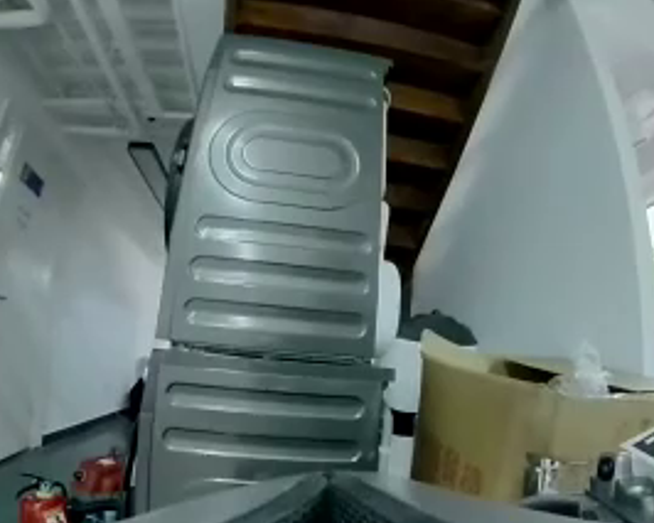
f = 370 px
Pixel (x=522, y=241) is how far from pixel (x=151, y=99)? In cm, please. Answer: About 220.5cm, straight-line.
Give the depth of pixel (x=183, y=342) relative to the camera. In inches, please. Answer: Close to 28.6in.
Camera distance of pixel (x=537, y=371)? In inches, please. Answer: Roughly 38.3in from the viewpoint.
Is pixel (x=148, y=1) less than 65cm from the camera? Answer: no
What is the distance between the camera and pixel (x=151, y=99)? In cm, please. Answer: I'd estimate 209.4cm.
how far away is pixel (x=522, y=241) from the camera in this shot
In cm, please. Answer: Depth: 153.0cm.
